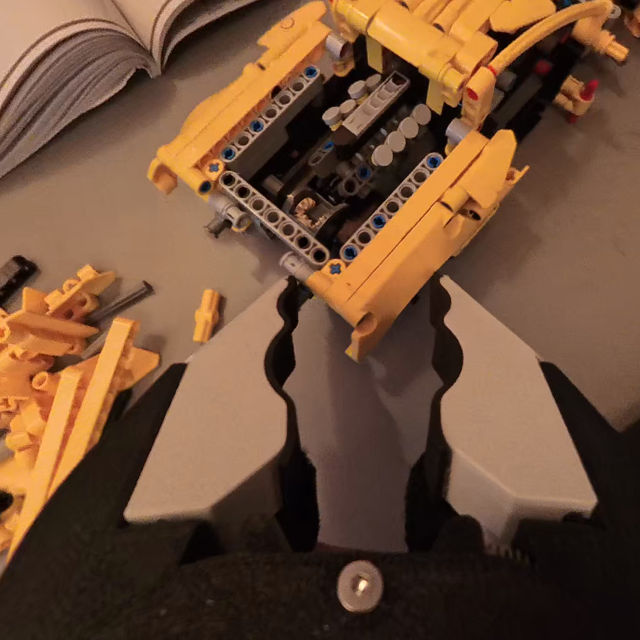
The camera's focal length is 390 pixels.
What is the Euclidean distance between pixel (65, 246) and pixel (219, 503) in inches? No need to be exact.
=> Around 8 in
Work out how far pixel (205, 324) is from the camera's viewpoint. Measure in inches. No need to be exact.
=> Around 7 in
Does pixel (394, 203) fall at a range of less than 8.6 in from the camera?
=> Yes
